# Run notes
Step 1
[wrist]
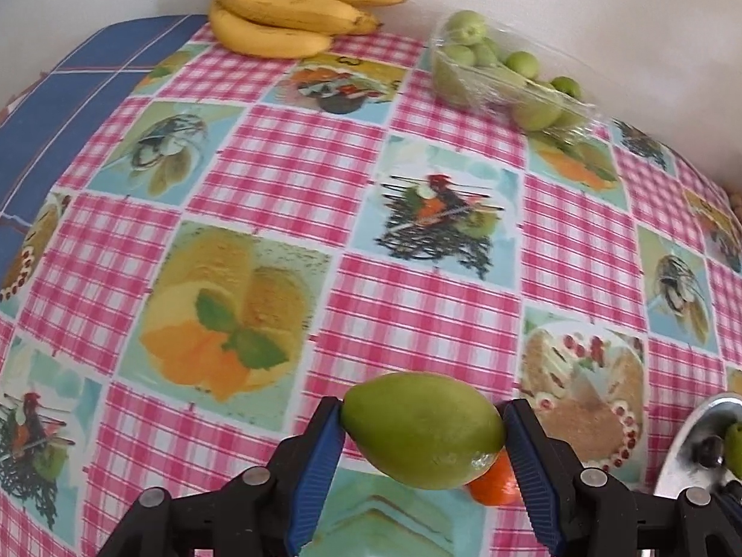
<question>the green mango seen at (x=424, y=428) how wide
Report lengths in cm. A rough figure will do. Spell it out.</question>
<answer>Five centimetres</answer>
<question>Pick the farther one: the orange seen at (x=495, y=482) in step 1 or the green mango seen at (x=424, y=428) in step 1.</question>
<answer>The orange</answer>
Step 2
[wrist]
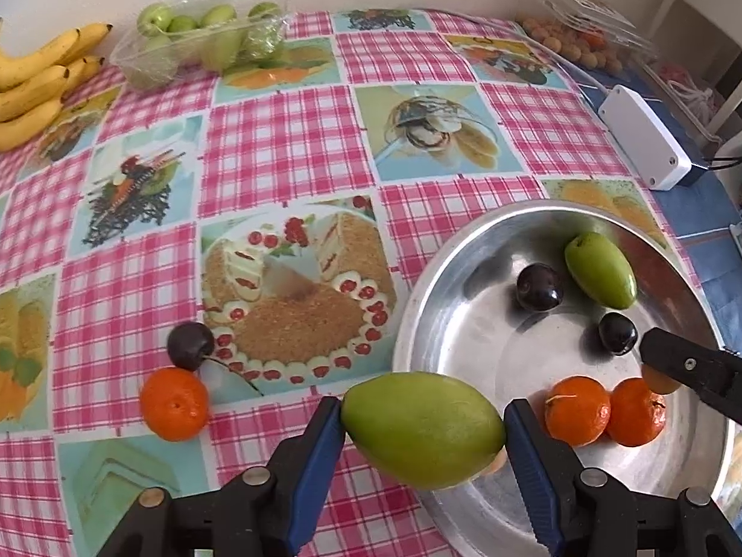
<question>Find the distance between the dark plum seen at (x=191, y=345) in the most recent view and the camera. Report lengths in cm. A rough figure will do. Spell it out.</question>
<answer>Sixteen centimetres</answer>
